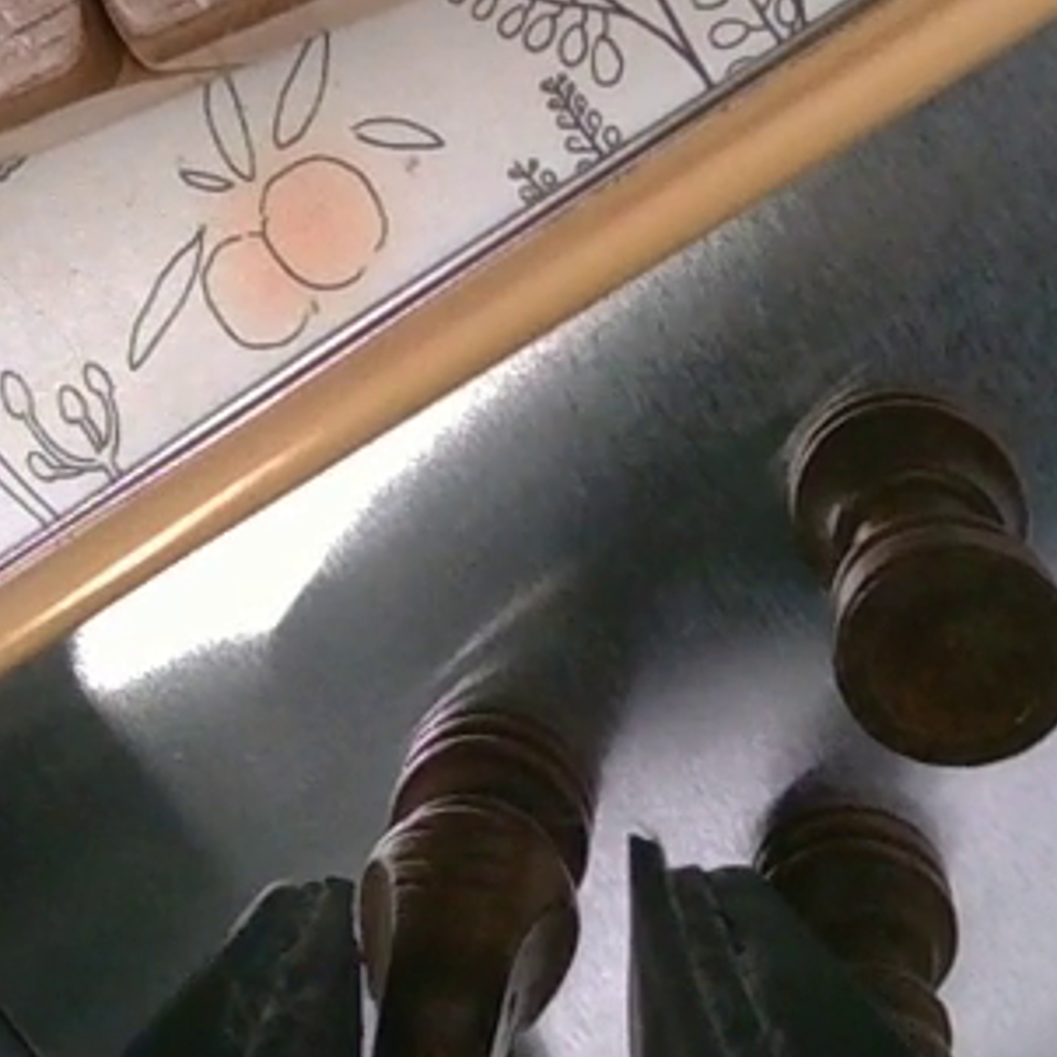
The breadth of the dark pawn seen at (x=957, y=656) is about 1.1 cm.
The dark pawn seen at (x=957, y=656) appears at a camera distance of 8.5 cm.
